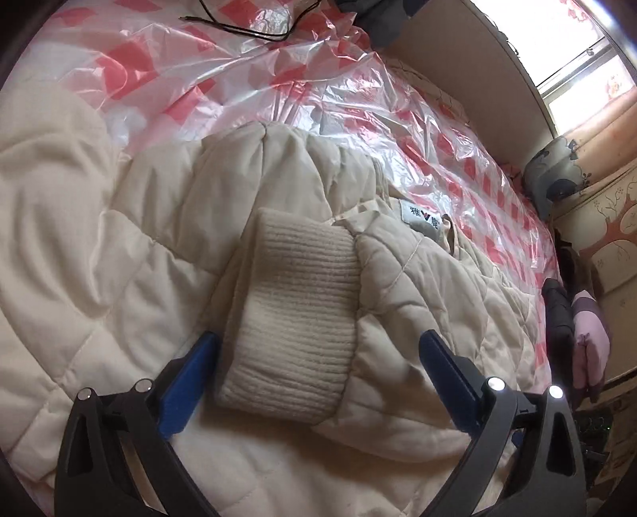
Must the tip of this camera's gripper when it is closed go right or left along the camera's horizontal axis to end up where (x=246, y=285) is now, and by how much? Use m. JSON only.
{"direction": "left", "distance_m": 0.031}

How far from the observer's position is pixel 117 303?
2.90 inches

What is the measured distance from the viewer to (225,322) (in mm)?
97

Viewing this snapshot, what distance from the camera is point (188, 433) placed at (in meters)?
0.076

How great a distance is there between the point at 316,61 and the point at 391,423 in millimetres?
369

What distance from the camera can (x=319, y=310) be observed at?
0.104 m

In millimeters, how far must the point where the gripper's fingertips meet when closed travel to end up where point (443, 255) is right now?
92

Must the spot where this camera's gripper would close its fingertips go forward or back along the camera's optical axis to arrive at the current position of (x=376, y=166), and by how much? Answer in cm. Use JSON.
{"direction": "forward", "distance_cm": 8.7}

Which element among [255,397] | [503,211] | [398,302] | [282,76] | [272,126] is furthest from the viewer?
[503,211]

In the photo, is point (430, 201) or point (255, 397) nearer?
point (255, 397)

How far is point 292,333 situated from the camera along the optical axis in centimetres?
9.6

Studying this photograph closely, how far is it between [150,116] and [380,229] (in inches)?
7.47

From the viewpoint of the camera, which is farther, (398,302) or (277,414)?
(398,302)

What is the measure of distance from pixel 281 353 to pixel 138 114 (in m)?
0.198

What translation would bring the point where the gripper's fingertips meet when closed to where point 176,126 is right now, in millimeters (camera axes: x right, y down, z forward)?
(-109, -142, 12)

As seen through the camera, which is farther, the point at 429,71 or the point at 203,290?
the point at 429,71

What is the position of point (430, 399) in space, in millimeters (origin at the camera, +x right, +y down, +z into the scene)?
(52, 62, 94)

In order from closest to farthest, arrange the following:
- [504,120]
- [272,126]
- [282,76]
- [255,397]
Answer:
[255,397] < [272,126] < [282,76] < [504,120]

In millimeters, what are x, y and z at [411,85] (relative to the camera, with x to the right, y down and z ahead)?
(257, -506, 512)

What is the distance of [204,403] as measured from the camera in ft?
0.284

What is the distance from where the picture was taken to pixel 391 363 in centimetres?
9.7

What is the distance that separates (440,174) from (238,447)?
0.460m

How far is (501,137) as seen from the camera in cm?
74.6

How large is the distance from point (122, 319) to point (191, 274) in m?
0.037

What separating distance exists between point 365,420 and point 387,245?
84 millimetres

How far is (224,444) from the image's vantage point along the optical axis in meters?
0.080

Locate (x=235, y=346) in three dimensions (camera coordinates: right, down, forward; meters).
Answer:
(-0.032, 0.031, 0.088)
